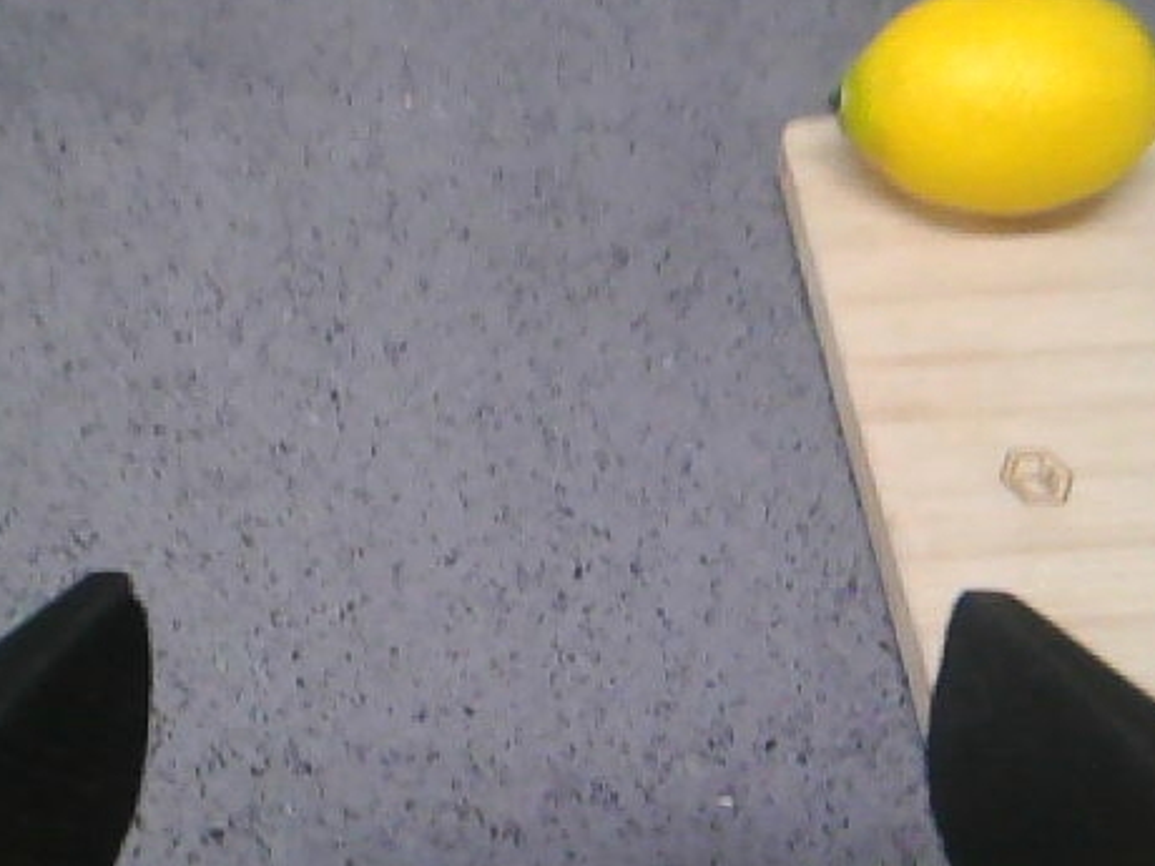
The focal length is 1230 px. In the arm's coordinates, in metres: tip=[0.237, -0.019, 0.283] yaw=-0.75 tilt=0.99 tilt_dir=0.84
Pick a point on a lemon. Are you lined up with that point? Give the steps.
Lemon: at (1008, 96)
Spot straight below the gripper: below the picture
Error right in the picture ≈ 0.118 m
Error up in the picture ≈ 0.196 m
Picture right, in the arm's axes = (cos(yaw), sin(yaw)) = (cos(-0.75), sin(-0.75)) = (0.732, -0.682)
Picture up, in the arm's axes = (-sin(yaw), cos(yaw)) = (0.682, 0.732)
Move = error right · picture right + error up · picture up = 0.118 · (0.732, -0.682) + 0.196 · (0.682, 0.732) = (0.220, 0.063) m
Target = tip + move = (0.237, -0.019) + (0.220, 0.063) = (0.457, 0.044) m
Distance to move = √(0.220² + 0.063²) = 0.229 m
Lined up (within 0.02 m)? 0.229 ≥ 0.02, so no
